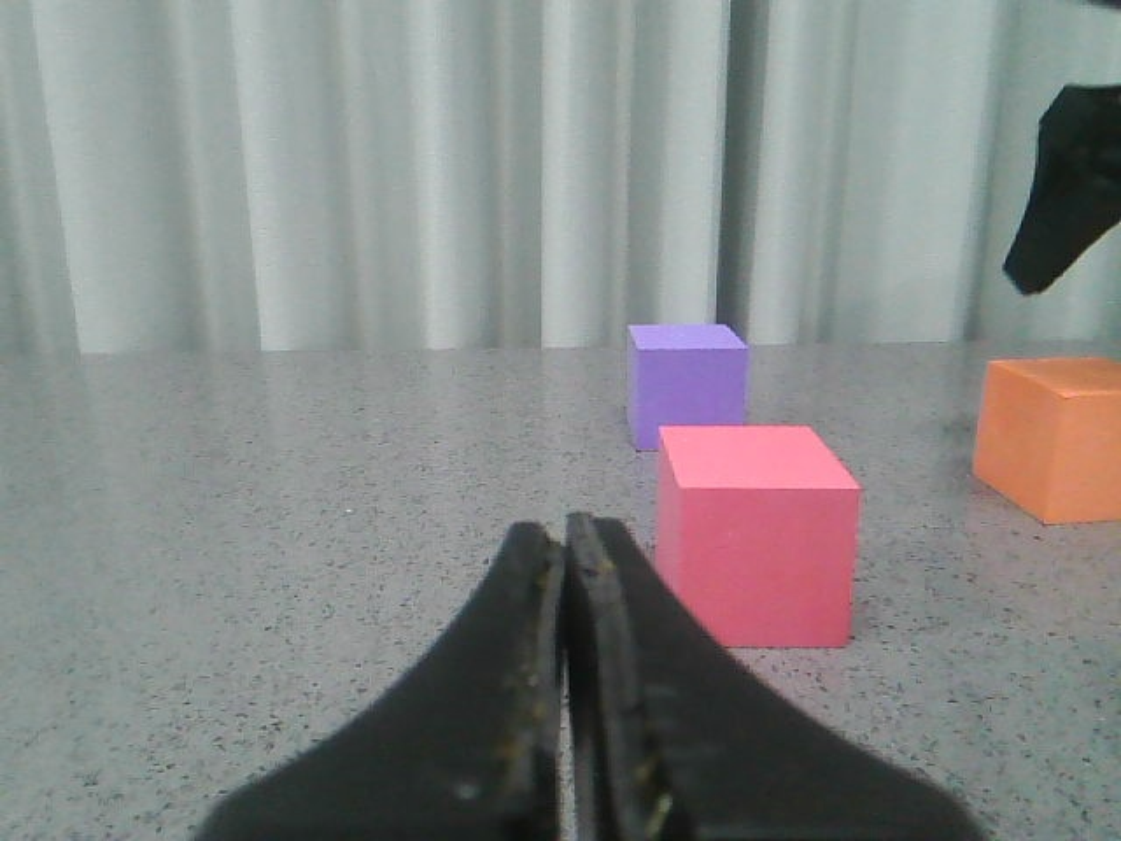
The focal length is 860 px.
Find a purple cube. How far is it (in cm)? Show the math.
Location: (687, 368)
Edges: (629, 387), (745, 387)
Size in pixels = 745 − 629 = 116 px
Real size ≈ 6.4 cm
Depth = focal length × real size ÷ size in pixels = 860 × 6.4 ÷ 116 = 47.4 cm
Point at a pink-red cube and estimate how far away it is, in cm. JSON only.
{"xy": [757, 500], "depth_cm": 28.7}
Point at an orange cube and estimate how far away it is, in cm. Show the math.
Location: (1048, 424)
Edges: (1047, 360), (1047, 522)
Size in pixels = 522 − 360 = 162 px
Real size ≈ 8.1 cm
Depth = focal length × real size ÷ size in pixels = 860 × 8.1 ÷ 162 = 43.0 cm
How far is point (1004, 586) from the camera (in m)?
0.344
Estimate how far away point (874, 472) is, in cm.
45.7
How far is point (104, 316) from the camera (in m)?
0.693
